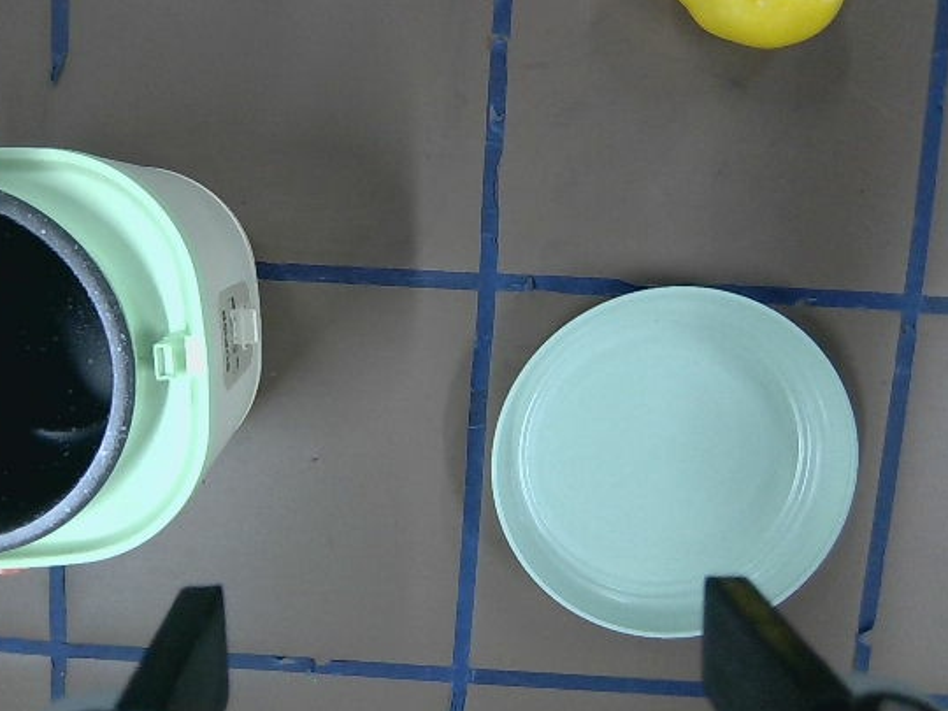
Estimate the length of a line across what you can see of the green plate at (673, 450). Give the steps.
Actual size ≈ 20.4 cm
Edge pixels: (504, 528), (844, 389)
Size in the image = √((844 - 504)² + (528 - 389)²) = 367 px
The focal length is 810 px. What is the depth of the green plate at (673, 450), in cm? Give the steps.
Distance = focal length · actual size / size in the image = 810 · 20.4 / 367 = 45.0 cm
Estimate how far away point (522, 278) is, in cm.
46.3
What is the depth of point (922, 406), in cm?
46.7
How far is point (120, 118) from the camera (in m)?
0.46
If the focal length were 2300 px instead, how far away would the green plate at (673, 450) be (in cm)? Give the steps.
Distance = focal length · actual size / size in the image = 2300 · 20.4 / 367 = 127.8 cm
